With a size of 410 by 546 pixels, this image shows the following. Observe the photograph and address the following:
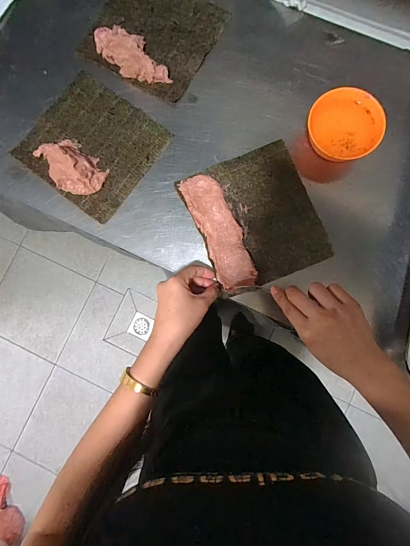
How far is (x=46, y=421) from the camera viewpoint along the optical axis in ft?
4.09

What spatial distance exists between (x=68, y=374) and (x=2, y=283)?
512 millimetres

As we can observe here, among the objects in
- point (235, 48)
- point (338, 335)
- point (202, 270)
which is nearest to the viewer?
point (338, 335)

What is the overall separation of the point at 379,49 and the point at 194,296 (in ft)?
1.62

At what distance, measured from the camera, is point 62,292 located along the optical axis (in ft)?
4.22

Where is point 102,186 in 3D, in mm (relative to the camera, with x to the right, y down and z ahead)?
(-164, -138, 455)

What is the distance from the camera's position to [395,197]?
0.44 metres

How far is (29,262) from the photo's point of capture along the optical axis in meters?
1.30

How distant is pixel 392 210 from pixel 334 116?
0.17m

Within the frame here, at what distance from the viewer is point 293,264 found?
44.2 centimetres

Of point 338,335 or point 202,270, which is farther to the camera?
point 202,270

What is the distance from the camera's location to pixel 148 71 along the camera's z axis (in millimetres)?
448

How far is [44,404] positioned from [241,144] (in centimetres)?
133.8

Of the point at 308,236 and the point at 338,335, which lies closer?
the point at 338,335

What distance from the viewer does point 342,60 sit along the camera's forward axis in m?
0.45

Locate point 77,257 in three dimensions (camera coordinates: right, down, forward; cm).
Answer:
(-56.9, -7.3, 127.8)

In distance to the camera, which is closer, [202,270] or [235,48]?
[202,270]

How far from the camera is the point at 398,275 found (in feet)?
1.41

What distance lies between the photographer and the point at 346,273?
43.2cm

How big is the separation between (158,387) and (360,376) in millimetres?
226

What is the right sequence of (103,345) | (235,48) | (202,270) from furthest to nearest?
1. (103,345)
2. (235,48)
3. (202,270)

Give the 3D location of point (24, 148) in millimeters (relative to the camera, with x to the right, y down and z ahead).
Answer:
(-296, -205, 465)

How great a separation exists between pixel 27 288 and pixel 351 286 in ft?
4.39
